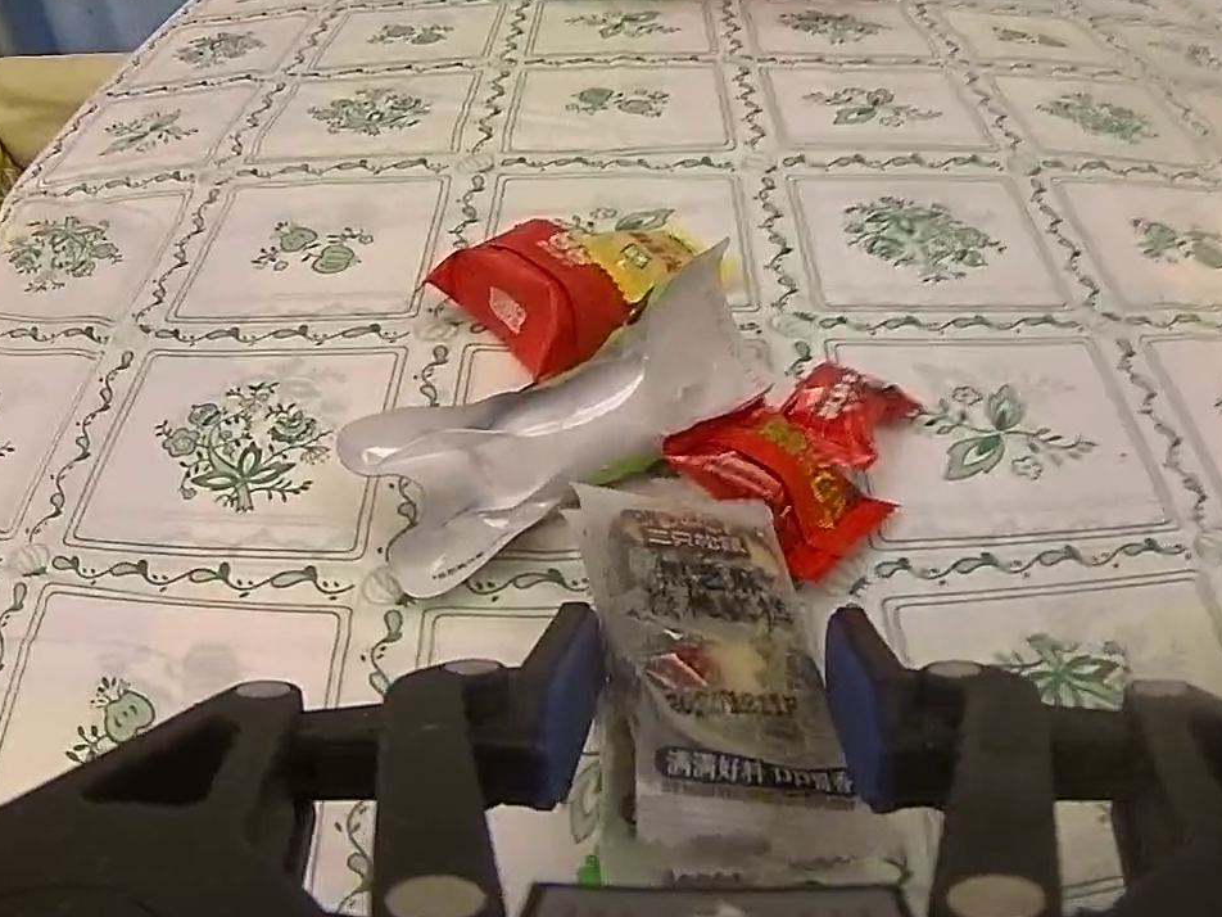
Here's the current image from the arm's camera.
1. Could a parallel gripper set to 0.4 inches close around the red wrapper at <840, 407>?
Nope
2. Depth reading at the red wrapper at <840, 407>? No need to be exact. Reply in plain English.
I'd estimate 9 inches.
